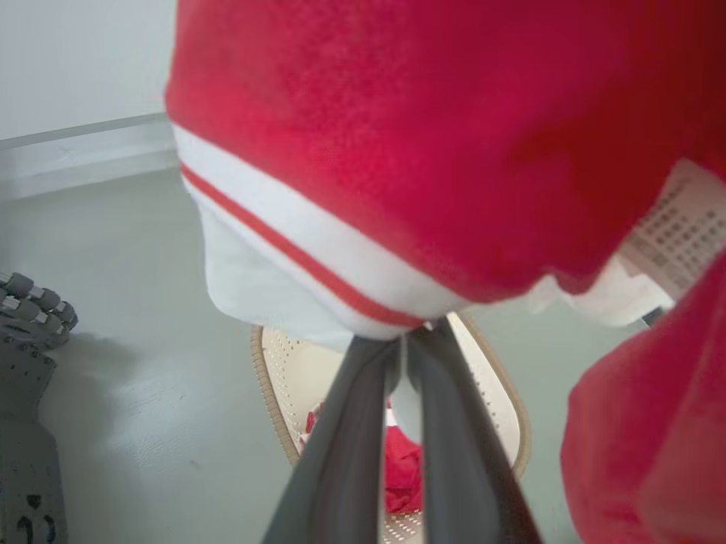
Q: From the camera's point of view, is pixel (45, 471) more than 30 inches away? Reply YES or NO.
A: NO
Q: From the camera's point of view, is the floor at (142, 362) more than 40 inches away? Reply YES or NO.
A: NO
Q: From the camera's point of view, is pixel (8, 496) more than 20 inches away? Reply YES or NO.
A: NO
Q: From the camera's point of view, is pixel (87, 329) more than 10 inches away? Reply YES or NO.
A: YES
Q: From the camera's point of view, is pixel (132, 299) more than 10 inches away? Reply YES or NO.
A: YES
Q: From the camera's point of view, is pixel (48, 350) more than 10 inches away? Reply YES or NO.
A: YES
